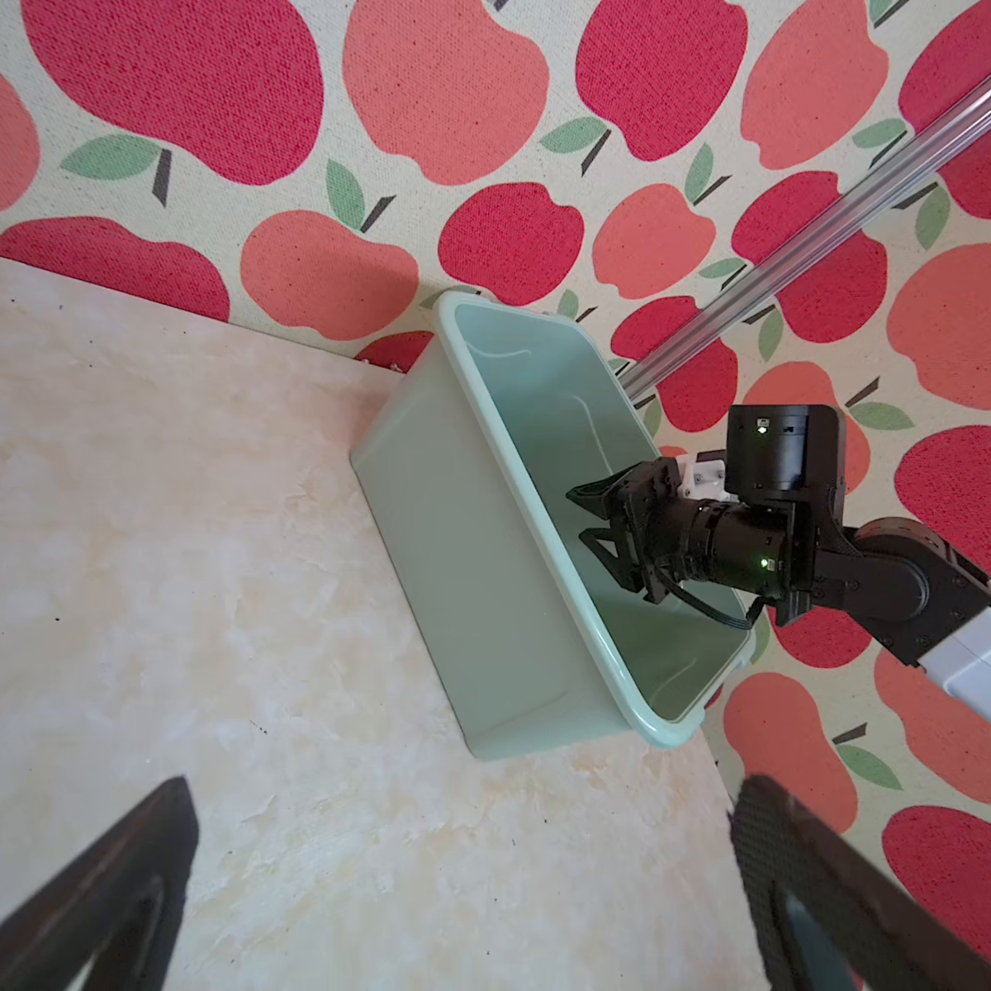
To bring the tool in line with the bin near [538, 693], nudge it right.
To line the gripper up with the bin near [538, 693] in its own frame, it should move 5.7 centimetres to the right and 23.2 centimetres down.
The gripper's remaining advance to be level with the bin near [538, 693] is 24.7 centimetres.
